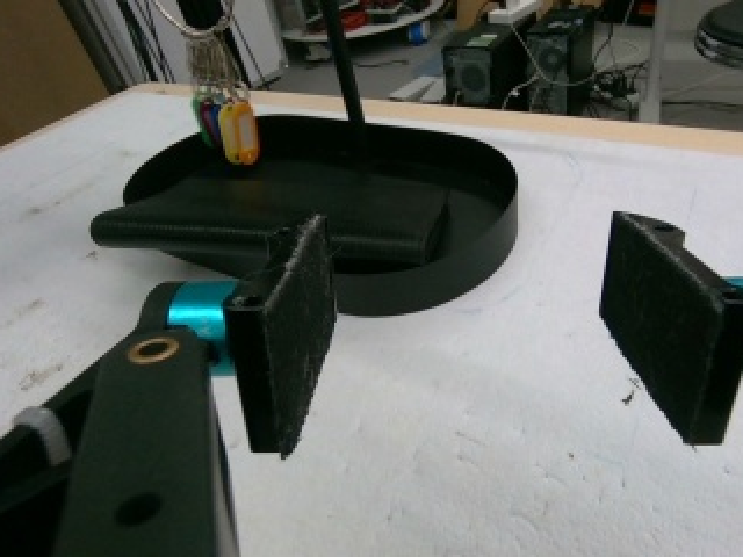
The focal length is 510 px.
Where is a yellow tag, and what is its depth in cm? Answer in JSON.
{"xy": [235, 119], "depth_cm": 38.1}
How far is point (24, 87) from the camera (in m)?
1.501
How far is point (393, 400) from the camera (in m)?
0.223
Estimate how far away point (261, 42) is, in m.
2.367
